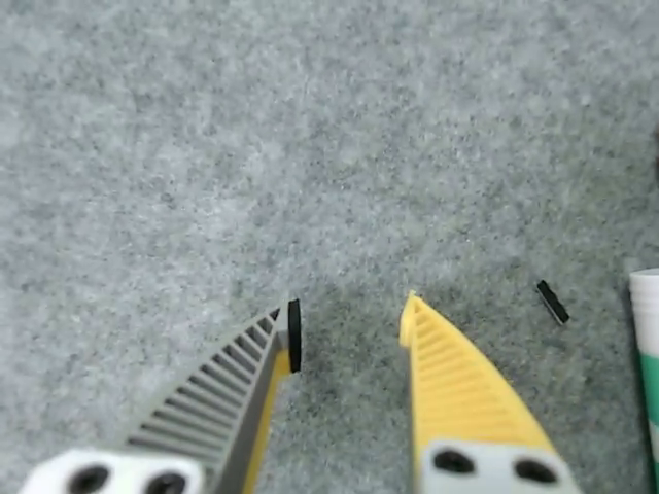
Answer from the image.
* **the tiny black fragment located at 553,303 z-depth:** 5.2 inches
* **the spot at pixel 35,81 depth (from camera):** 5.4 inches
* **line length the tiny black fragment located at 553,303 to the spot at pixel 457,289:** 1.0 inches
